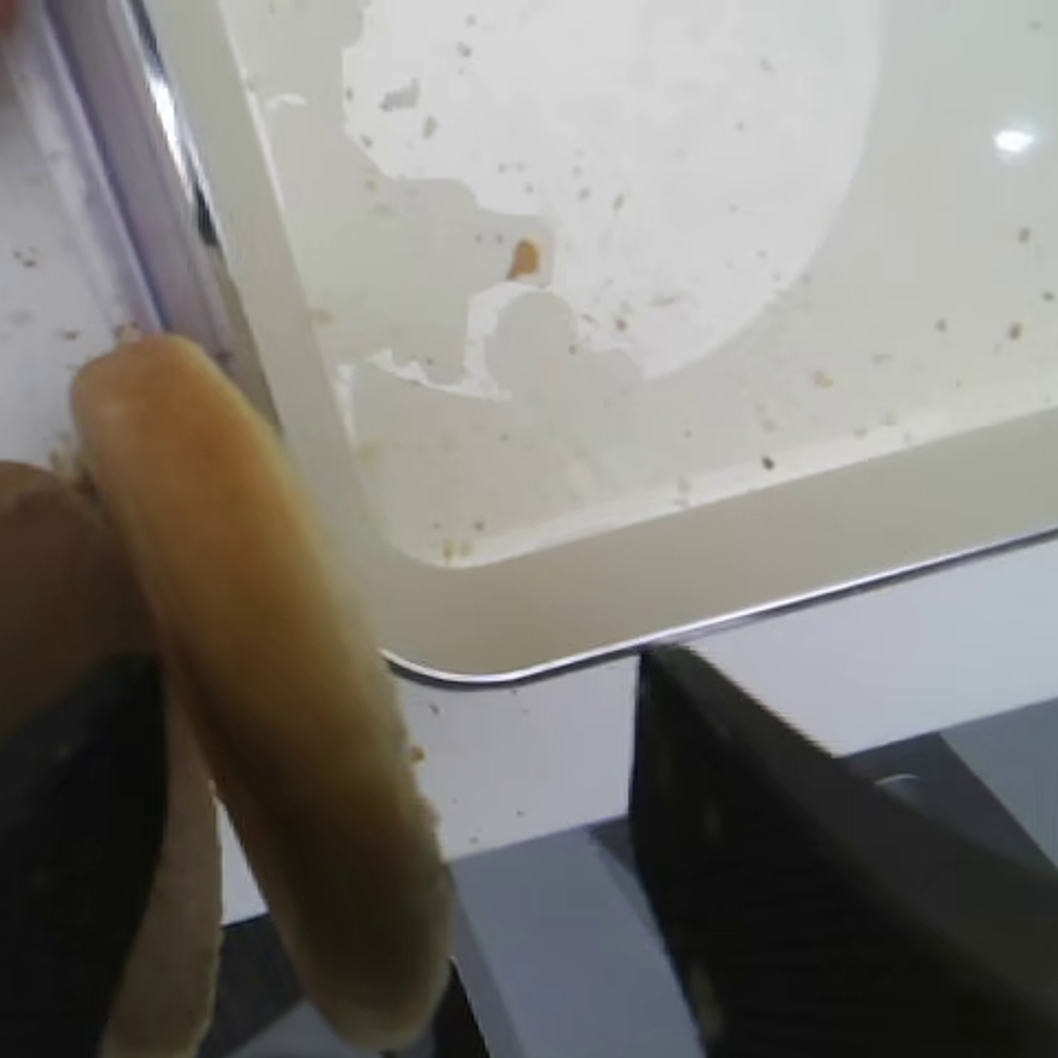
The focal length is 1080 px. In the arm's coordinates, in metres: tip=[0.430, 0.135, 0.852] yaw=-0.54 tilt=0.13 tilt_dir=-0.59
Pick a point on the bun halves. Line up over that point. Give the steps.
Bun halves: pixel (239, 664)
Where the gripper would land: (401, 727)
Gap right in the image: about -0.017 m
Gap up in the image: about 0.017 m
Image right, in the arm's axes = (cos(yaw), sin(yaw)) = (cos(-0.54), sin(-0.54)) = (0.858, -0.514)
Image up, in the arm's axes = (-sin(yaw), cos(yaw)) = (0.514, 0.858)
Move = gap right * image right + gap up * image up = -0.017 * (0.858, -0.514) + 0.017 * (0.514, 0.858) = (-0.006, 0.023) m
Goal = tip + move = (0.430, 0.135) + (-0.006, 0.023) = (0.424, 0.158) m
Distance to move = sqrt((-0.006)^2 + 0.023^2) = 0.024 m
Lined up to begin with (within 0.02 m)? 0.024 >= 0.02, so no
